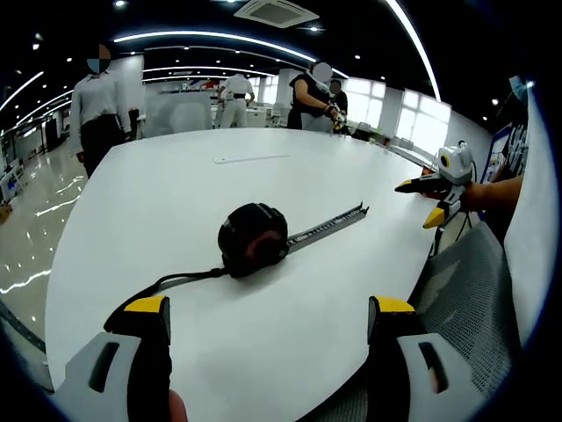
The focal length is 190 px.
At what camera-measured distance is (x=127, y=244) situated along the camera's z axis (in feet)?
0.769

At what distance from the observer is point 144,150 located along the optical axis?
24.42 inches

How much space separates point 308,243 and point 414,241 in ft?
0.941

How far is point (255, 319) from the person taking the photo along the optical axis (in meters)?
0.186

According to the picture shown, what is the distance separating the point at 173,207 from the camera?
0.332m

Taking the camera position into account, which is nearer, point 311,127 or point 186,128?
point 186,128

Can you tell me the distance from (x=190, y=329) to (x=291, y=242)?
0.636 feet

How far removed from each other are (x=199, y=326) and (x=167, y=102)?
1.241m

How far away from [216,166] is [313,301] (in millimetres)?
467

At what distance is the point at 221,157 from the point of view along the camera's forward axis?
602 millimetres

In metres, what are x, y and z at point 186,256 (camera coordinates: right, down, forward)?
(-0.133, 0.062, 0.243)

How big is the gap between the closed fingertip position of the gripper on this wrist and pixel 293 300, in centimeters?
11.2

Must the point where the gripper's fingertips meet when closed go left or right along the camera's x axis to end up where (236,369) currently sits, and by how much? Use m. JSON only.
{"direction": "left", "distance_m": 0.045}

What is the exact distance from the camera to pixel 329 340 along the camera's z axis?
17.4 cm

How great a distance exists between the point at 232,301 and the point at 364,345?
17.4 cm

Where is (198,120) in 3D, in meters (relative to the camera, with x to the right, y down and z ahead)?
(-0.521, -0.609, 1.027)

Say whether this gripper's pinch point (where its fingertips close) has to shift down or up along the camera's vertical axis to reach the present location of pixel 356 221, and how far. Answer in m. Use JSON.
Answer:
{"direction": "up", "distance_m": 0.041}

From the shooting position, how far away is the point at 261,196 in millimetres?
417

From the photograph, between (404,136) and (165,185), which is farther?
(404,136)

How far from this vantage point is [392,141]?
14.003 ft

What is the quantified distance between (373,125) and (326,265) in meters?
6.306

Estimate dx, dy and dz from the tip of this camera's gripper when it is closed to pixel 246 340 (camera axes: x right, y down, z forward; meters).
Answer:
(-0.037, 0.078, 0.049)

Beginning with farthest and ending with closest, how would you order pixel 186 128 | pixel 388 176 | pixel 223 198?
pixel 186 128 → pixel 388 176 → pixel 223 198

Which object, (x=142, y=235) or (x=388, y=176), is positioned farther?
(x=388, y=176)

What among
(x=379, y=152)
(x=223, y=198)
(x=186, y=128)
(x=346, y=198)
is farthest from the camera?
(x=379, y=152)

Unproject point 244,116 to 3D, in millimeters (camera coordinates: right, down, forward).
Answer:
(-482, -1423, 2418)

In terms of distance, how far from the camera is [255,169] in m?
0.551
